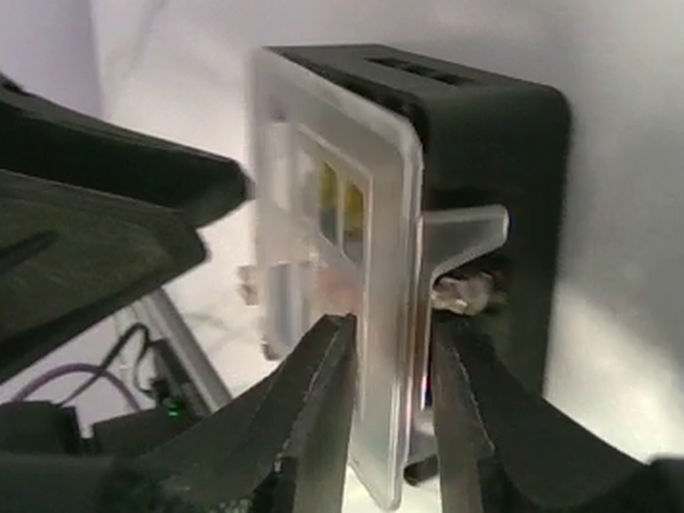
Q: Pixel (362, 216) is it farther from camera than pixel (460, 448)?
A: Yep
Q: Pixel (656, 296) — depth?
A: Maybe 5 inches.
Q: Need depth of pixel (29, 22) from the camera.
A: The camera is 26 inches from pixel (29, 22).
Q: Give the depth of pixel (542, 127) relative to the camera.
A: Somewhere near 6 inches.
